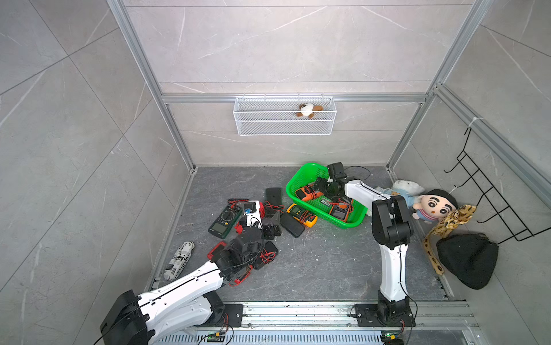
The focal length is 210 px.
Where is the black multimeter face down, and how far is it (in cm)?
(294, 226), 94.5 cm
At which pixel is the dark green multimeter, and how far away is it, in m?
(220, 227), 0.955 m
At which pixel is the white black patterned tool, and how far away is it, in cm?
(184, 252), 86.6 cm
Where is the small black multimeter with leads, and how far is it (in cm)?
(269, 252), 86.1 cm
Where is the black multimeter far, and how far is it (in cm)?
(273, 204), 101.9 cm
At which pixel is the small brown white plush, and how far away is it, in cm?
(308, 109), 88.1 cm
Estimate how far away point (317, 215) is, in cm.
97.5
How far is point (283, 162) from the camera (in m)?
1.249
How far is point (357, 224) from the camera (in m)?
0.863
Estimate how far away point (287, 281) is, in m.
0.829
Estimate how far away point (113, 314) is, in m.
0.436
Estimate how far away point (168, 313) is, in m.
0.458
